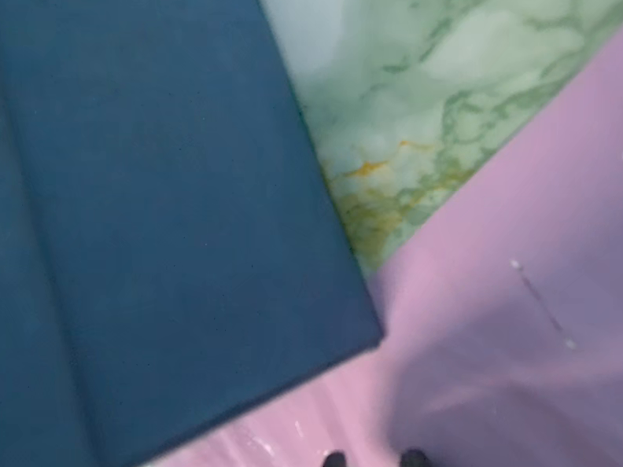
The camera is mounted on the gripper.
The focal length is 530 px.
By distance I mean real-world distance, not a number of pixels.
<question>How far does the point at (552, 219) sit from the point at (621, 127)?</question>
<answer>0.6 in</answer>
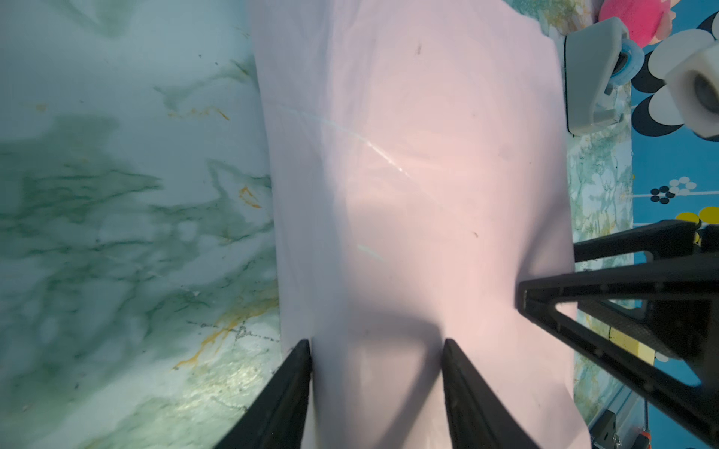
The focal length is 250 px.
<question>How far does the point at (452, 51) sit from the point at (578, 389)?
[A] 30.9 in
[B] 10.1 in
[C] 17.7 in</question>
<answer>[C] 17.7 in</answer>
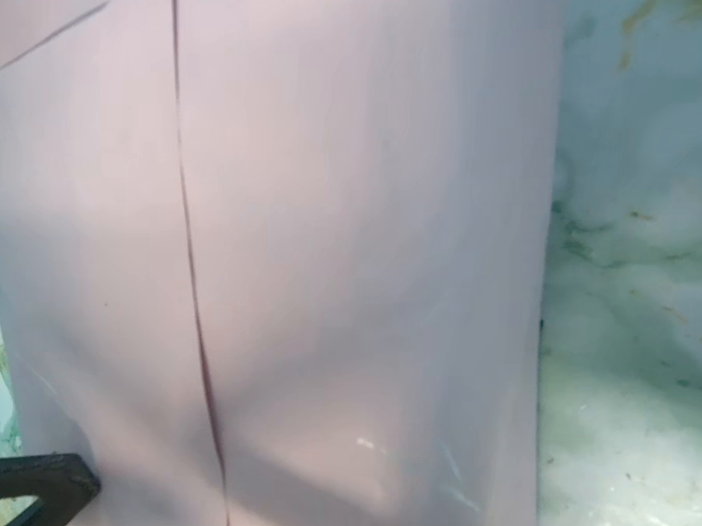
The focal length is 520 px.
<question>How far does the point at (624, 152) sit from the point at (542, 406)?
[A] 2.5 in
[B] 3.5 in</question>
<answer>[A] 2.5 in</answer>
